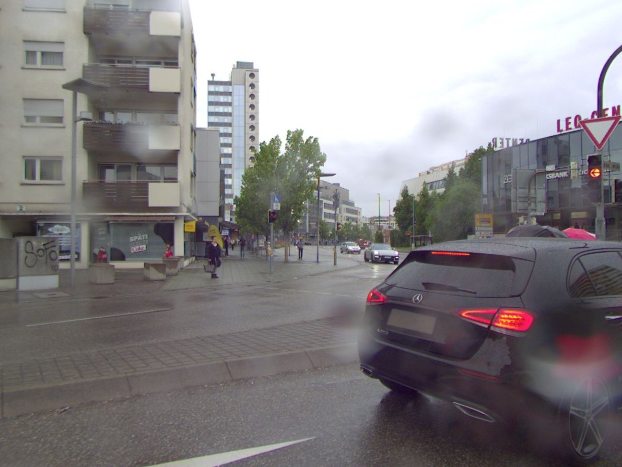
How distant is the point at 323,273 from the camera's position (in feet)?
56.8

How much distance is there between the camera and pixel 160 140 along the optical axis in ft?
74.9

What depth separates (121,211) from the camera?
855 inches

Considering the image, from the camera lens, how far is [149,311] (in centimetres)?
2303

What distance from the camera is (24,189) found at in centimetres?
2200

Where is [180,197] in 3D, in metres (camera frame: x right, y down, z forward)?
(-6.68, -1.73, 23.49)

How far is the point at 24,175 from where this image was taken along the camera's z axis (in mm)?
22047

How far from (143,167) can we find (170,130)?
23.8 feet

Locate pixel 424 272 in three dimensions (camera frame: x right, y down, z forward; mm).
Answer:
(847, 286, 3671)

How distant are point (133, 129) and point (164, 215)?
4358 millimetres

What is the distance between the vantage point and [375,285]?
12.6ft

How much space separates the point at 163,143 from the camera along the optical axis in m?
23.5

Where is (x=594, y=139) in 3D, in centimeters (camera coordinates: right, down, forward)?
(667, -213, 1175)

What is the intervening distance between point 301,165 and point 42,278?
68.7ft

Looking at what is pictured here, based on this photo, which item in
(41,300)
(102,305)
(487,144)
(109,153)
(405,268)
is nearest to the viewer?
(405,268)

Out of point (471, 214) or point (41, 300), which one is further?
point (471, 214)

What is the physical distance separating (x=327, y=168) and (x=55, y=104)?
18.2m

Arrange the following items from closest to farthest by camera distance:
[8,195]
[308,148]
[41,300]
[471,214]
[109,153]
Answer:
[41,300] → [8,195] → [109,153] → [308,148] → [471,214]

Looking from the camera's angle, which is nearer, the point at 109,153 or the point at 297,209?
the point at 109,153

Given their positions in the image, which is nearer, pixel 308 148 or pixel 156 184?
pixel 156 184

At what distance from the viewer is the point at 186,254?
91.9 ft

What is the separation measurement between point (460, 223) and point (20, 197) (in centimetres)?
6282

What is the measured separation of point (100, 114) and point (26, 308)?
1229 centimetres
